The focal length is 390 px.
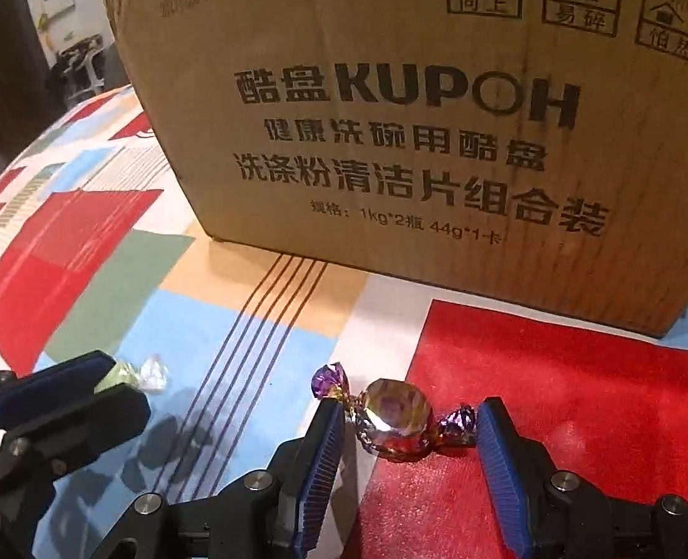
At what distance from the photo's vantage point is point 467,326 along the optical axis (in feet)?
0.468

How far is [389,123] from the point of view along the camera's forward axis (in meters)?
0.104

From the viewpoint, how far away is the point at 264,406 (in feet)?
0.454

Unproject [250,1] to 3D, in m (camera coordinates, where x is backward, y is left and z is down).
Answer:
(-0.087, 0.030, -0.079)

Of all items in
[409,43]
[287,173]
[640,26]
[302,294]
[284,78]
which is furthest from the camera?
[302,294]

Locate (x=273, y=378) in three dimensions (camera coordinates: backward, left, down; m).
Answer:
(-0.146, 0.028, 0.038)

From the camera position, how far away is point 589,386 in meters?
0.114

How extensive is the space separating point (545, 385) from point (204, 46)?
0.544ft

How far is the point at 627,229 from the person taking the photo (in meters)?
0.090

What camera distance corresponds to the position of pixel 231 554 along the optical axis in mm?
55

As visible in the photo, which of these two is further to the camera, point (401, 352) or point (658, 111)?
point (401, 352)

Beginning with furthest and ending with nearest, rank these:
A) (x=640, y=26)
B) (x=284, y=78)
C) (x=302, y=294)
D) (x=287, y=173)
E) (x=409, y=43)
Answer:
1. (x=302, y=294)
2. (x=287, y=173)
3. (x=284, y=78)
4. (x=409, y=43)
5. (x=640, y=26)

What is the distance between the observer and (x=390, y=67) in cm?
8.9

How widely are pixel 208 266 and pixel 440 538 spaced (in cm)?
16.6

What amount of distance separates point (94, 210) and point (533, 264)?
336 millimetres

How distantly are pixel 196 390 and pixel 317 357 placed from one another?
55 millimetres

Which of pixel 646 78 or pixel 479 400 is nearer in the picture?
pixel 646 78

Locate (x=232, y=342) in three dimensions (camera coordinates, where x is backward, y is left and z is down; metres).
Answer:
(-0.161, 0.049, 0.026)

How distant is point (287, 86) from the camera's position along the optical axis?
0.352 feet

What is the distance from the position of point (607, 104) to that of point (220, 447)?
0.162 meters

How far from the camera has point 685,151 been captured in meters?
0.063

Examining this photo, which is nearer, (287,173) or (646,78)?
(646,78)

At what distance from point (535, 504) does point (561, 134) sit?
88 mm
